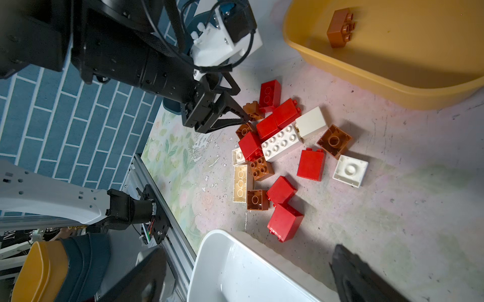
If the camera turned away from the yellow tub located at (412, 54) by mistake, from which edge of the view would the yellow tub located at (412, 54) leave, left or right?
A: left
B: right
B
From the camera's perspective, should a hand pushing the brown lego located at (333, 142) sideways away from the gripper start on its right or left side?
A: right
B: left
B
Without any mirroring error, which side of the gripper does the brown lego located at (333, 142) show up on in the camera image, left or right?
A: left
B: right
B
